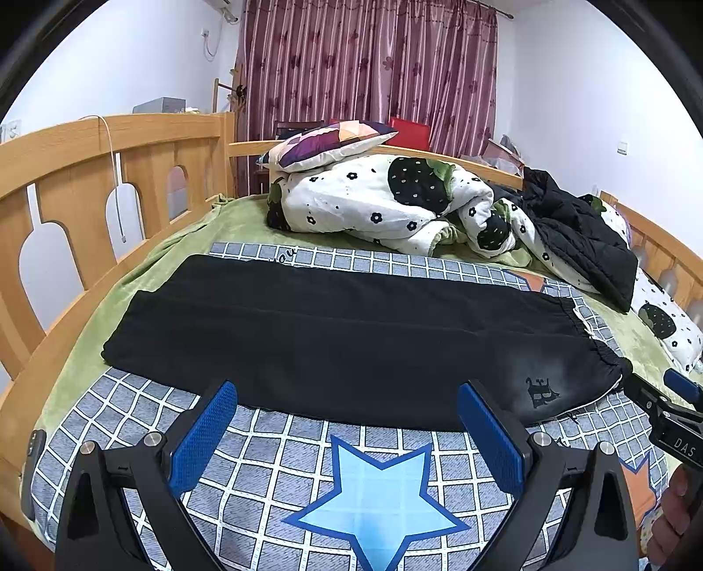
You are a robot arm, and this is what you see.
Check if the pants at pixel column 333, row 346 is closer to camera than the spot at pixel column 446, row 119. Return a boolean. True
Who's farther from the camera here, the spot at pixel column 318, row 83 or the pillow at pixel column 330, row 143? The spot at pixel column 318, row 83.
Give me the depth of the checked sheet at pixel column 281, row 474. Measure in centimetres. 22.4cm.
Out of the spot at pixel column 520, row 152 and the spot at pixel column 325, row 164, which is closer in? The spot at pixel column 325, row 164.
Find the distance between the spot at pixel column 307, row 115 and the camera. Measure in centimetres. 181.3cm.
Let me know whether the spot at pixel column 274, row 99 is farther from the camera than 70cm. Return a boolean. True
